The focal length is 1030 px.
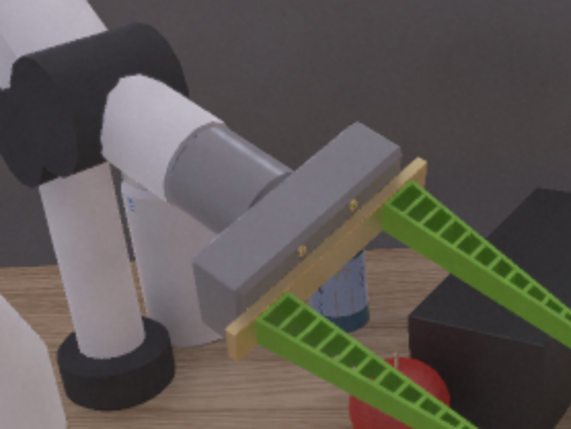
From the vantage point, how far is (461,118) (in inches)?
37.57

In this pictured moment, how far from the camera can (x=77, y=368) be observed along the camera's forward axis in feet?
2.27

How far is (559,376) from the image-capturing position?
61.8 cm

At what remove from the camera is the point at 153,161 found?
48.3 centimetres

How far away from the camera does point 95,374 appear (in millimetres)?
686

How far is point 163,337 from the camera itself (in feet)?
2.35

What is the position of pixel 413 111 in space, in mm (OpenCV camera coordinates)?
(118, -93, 957)

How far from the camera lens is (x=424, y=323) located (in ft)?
2.06

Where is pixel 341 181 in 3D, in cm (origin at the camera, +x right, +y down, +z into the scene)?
(2.5, -1.4, 45.6)

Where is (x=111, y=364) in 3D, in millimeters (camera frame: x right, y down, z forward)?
(-117, 101, 691)

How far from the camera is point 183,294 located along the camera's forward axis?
739 mm

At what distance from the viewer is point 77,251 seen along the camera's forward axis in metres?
0.67
